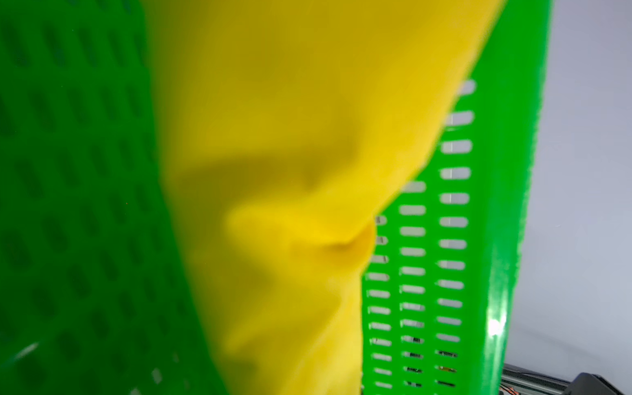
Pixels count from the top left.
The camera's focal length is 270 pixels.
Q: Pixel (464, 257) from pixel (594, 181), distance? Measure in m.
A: 0.683 m
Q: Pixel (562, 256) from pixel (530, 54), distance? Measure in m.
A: 0.771 m
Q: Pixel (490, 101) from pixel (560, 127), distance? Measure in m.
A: 0.652 m
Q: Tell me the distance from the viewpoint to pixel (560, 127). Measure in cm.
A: 54.8 cm
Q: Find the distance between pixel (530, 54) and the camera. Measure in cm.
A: 7.2 cm
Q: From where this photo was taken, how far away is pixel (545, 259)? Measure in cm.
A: 64.2 cm
